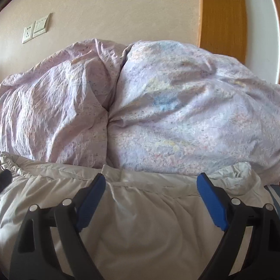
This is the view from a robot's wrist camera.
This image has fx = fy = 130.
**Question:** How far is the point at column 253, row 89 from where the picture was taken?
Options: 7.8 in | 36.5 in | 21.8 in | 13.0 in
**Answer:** 7.8 in

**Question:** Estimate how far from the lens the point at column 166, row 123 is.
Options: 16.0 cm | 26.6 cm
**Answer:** 26.6 cm

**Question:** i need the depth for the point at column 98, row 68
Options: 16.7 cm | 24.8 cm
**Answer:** 24.8 cm

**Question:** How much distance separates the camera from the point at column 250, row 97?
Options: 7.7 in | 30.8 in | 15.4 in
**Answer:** 7.7 in

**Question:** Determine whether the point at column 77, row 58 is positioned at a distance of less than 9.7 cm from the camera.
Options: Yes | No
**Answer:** No

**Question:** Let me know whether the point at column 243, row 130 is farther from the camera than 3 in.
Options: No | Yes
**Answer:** Yes

